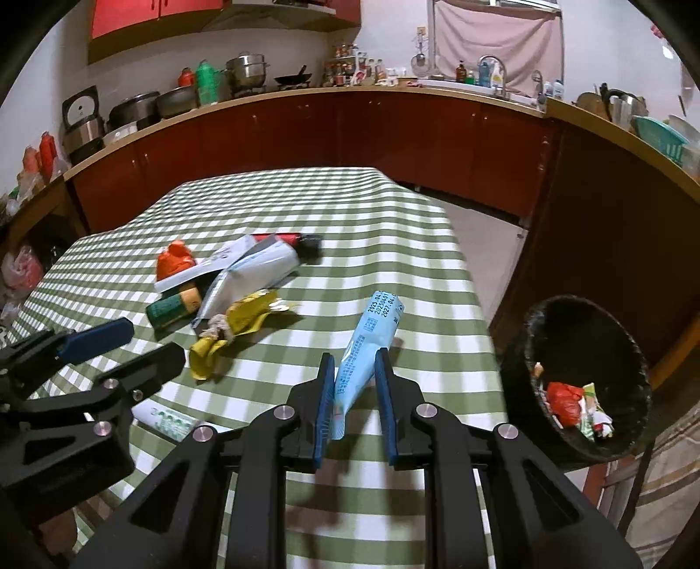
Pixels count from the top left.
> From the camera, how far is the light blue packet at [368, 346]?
13.3 centimeters
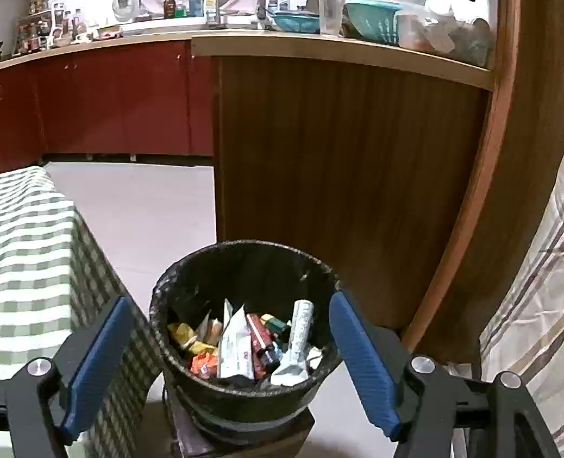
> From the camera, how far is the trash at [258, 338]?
36.7 centimeters
